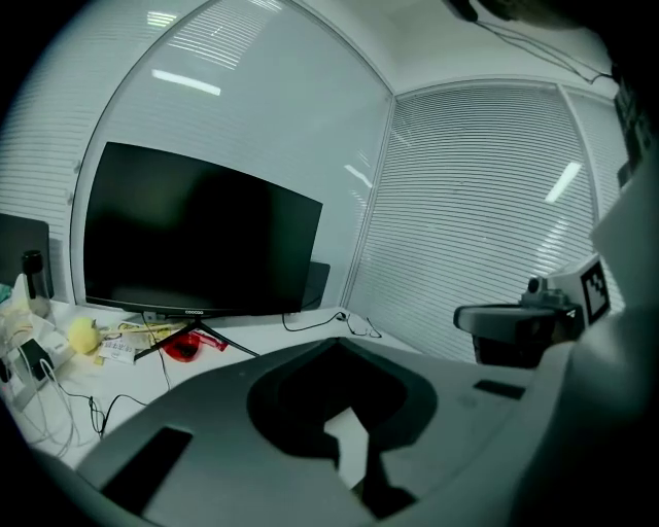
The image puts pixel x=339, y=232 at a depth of eight hundred nine millimetres.
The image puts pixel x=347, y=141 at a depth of six hundred ninety-seven millimetres.
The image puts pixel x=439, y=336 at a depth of five hundred seventy-seven millimetres.
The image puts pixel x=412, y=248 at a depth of seven hundred ten millimetres.
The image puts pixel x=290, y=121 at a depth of four hundred ninety-five millimetres.
